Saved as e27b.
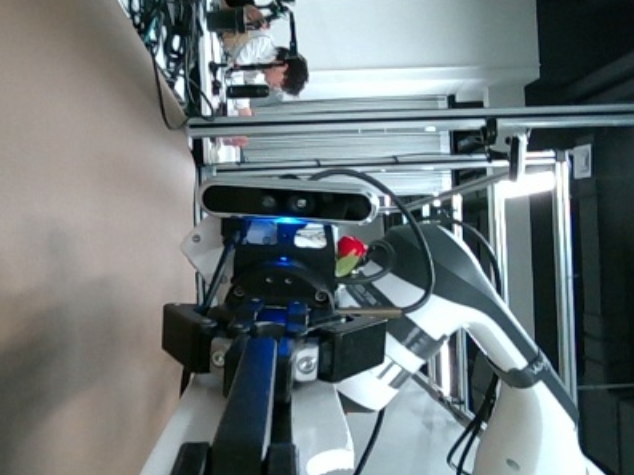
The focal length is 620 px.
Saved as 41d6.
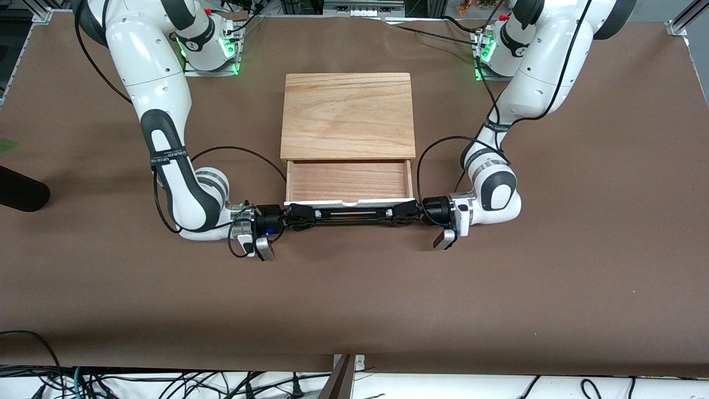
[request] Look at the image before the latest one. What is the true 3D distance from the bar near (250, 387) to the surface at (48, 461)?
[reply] 367 millimeters
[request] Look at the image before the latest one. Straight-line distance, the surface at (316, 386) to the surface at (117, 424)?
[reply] 455 millimeters
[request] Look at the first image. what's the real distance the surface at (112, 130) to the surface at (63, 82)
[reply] 176 millimeters
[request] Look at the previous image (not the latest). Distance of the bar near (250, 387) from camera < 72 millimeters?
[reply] no
